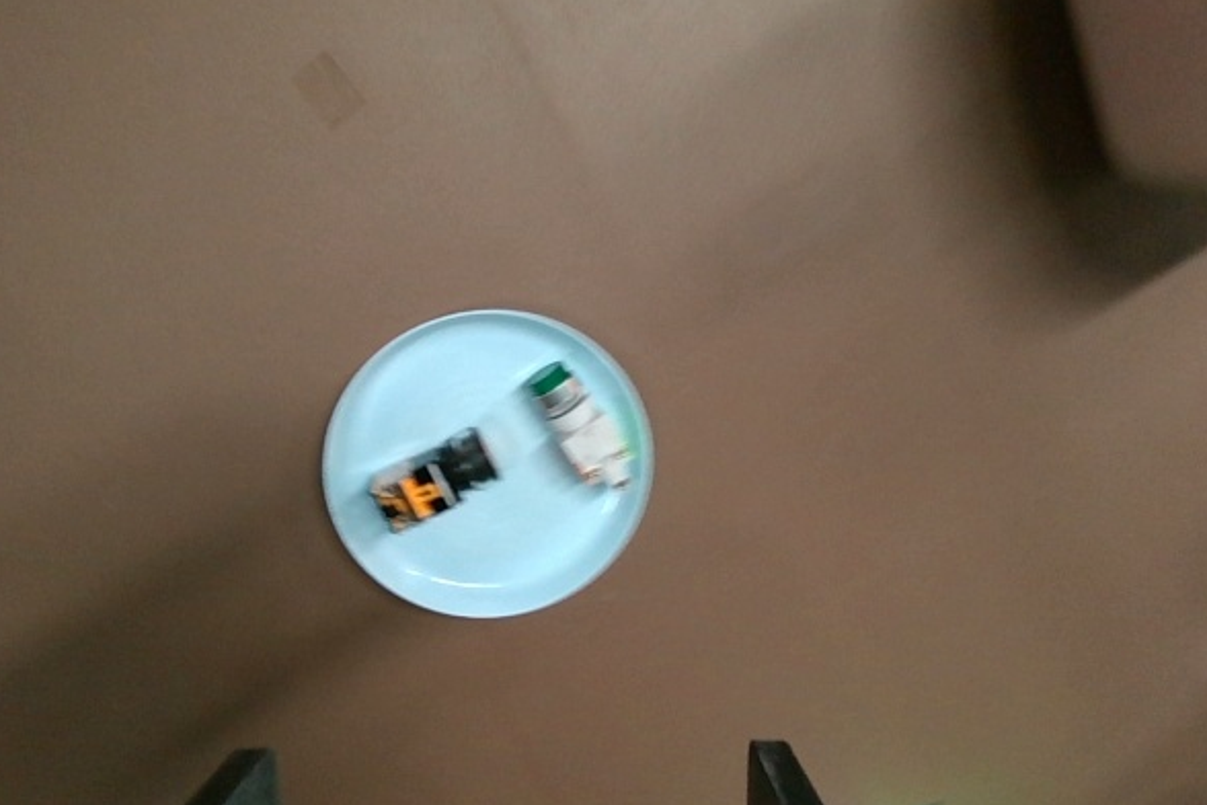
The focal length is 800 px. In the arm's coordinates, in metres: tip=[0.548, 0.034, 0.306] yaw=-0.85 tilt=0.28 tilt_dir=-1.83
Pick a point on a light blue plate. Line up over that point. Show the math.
Light blue plate: at (532, 534)
Going straight down, the gripper lands at: (463, 401)
Offset right in the image ~ 0.037 m
Offset up in the image ~ -0.085 m
Image right, in the arm's axes = (cos(yaw), sin(yaw)) = (cos(-0.85), sin(-0.85)) = (0.660, -0.751)
Image up, in the arm's axes = (-sin(yaw), cos(yaw)) = (0.751, 0.660)
Move = offset right * image right + offset up * image up = 0.037 * (0.660, -0.751) + (-0.085) * (0.751, 0.660) = (-0.039, -0.084) m
Goal = tip + move = (0.548, 0.034) + (-0.039, -0.084) = (0.509, -0.050) m
Distance to move = sqrt((-0.039)**2 + (-0.084)**2) = 0.093 m
Lined up to begin with (within 0.02 m)? 0.093 >= 0.02, so no
